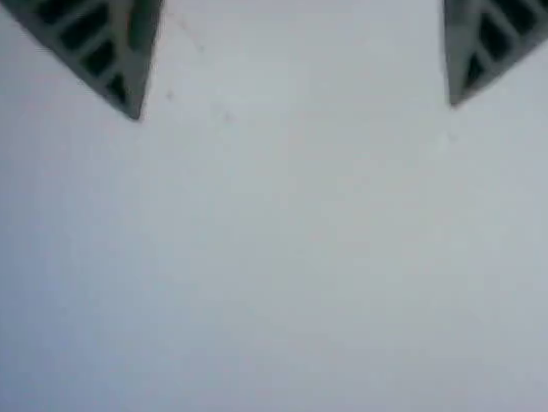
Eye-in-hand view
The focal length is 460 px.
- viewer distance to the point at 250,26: 0.20 meters
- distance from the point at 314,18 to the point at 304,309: 0.13 meters
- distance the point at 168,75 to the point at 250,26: 0.04 meters
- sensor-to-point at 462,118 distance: 0.21 meters
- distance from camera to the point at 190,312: 0.21 meters
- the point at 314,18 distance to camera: 0.20 meters
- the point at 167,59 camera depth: 0.19 meters
